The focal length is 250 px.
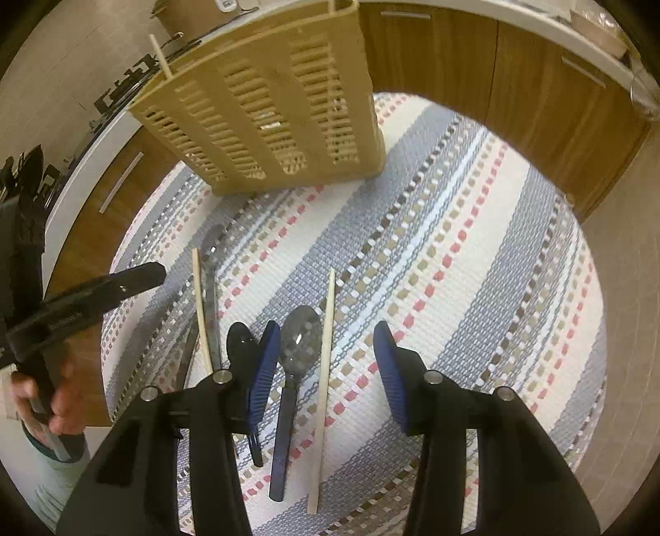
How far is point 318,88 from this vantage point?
12.8 centimetres

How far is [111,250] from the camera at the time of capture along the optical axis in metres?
0.39

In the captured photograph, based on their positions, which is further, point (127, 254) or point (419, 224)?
point (127, 254)

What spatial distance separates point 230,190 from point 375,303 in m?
0.19

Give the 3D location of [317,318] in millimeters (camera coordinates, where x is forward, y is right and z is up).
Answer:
(185, -9, -37)

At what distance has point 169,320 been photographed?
0.22 meters

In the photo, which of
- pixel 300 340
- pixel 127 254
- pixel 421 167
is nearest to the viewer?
pixel 300 340

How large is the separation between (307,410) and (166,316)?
17.5 cm

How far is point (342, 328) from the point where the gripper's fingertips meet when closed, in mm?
50

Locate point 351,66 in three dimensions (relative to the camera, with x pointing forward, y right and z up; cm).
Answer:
(11.2, 1.3, 11.7)

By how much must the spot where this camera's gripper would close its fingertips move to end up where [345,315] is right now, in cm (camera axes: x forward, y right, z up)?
(5.2, 1.1, 0.3)

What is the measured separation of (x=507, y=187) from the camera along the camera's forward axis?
0.18 metres

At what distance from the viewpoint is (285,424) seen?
6.37 inches

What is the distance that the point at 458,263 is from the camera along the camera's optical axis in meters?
0.17

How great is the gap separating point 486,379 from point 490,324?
4.0 cm

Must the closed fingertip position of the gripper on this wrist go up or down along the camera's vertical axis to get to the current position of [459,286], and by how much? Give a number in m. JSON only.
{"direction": "up", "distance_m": 0.024}

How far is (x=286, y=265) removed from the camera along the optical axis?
206 millimetres

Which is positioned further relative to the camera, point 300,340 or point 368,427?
point 300,340

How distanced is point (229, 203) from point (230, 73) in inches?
6.00

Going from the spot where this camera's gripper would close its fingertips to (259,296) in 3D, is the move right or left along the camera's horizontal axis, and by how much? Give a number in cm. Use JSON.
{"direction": "left", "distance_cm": 5.9}

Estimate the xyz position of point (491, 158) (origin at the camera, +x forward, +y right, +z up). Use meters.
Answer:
(0.189, 0.154, 0.105)

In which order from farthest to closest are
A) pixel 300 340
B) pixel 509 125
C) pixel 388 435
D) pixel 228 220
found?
pixel 509 125 > pixel 228 220 > pixel 300 340 > pixel 388 435

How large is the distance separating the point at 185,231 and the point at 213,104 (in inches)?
6.39

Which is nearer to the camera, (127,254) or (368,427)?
(368,427)

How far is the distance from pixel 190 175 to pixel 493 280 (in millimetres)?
360

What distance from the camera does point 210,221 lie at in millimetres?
247

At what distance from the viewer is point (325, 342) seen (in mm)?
176
